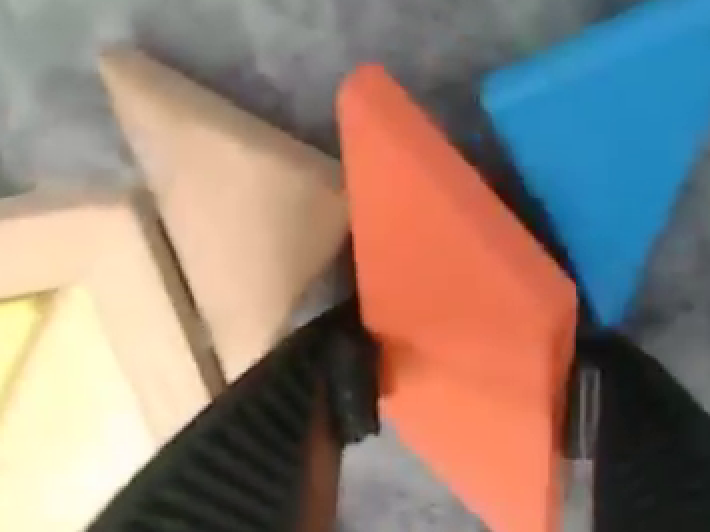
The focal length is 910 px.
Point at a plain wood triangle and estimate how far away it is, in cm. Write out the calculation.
Pixel: (231, 201)
Edge pixels: (162, 217), (318, 151)
Size in pixels = sqrt((318 - 162)^2 + (217 - 151)^2) = 169 px
True size: about 2.1 cm
Distance = focal length * true size / size in pixels = 910 * 2.1 / 169 = 11.3 cm
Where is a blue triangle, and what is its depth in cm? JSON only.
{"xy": [631, 119], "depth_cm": 9.9}
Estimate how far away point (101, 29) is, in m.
0.106
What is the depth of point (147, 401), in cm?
12.3
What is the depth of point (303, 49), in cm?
10.5
